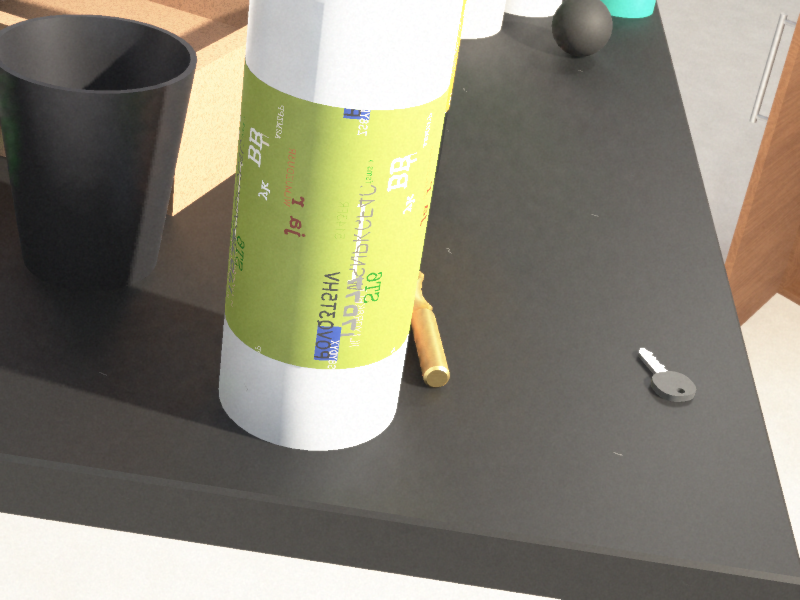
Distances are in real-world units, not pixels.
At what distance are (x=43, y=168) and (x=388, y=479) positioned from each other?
0.203 m

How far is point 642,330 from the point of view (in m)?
0.667

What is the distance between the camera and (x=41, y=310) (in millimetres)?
612

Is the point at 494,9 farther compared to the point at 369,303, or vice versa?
the point at 494,9

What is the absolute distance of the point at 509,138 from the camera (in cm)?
84.0

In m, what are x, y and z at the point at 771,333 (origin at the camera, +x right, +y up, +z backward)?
(0.636, -0.057, -2.342)

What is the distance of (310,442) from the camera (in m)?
0.550

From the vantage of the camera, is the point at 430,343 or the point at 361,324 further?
the point at 430,343

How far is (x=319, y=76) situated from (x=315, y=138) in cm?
2.3

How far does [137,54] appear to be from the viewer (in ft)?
2.109

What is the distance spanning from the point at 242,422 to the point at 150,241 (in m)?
0.121

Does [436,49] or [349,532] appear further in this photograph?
[349,532]

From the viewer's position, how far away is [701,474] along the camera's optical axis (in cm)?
57.3

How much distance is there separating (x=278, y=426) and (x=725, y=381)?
22.0 centimetres

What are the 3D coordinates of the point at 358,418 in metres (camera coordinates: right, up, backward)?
(-0.017, -0.048, -0.551)

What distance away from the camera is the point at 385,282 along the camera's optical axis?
0.520 m

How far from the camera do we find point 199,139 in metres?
0.700
